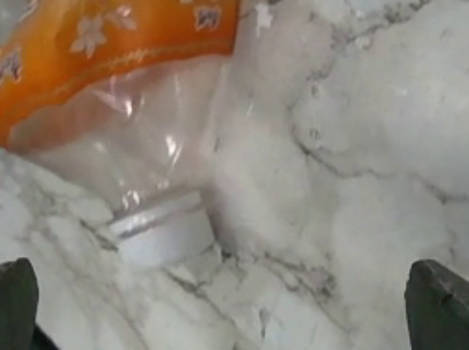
Measured end to end, the lid at x=169, y=232 is approximately 3 cm.
For the lid at x=169, y=232, the width is 2 cm.
The camera is separated from the lid at x=169, y=232 by 23 cm.
